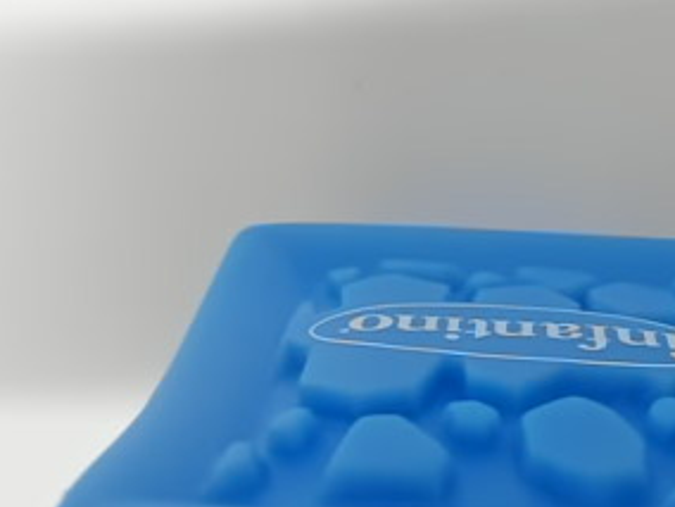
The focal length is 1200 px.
The spot at pixel 528,308 is at a depth of 3.8in.
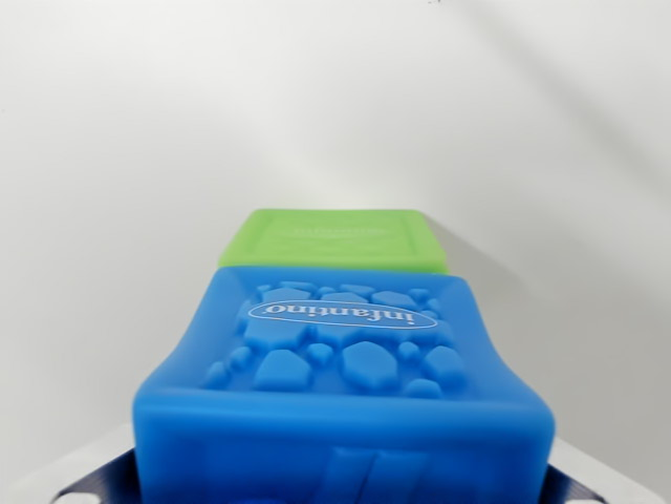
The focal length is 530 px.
The spot at pixel 73,470 is at a depth of 3.1in.
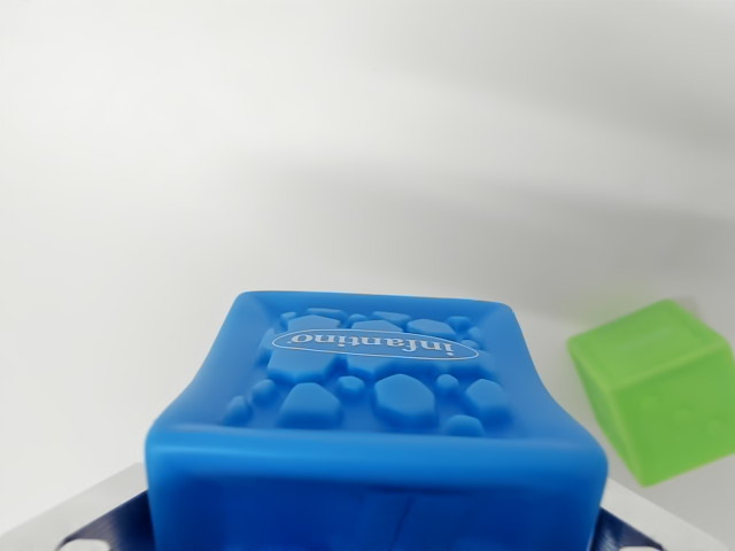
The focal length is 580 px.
The spot at pixel 55,431 is at a depth of 12.1in.
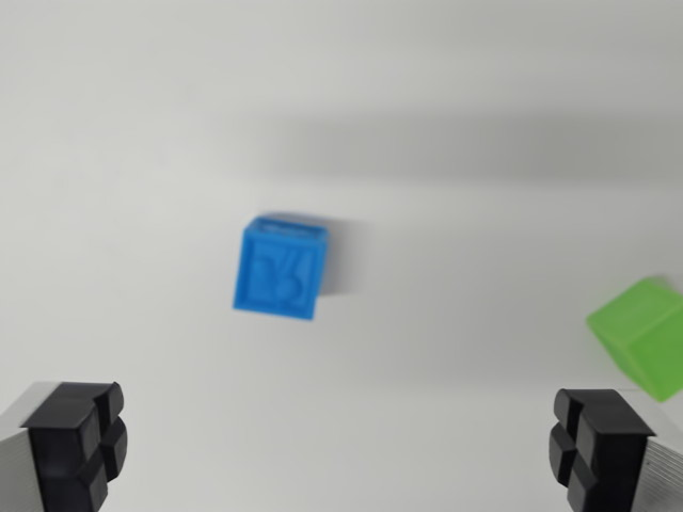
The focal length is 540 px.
The spot at pixel 29,118 is at a depth of 14.5in.
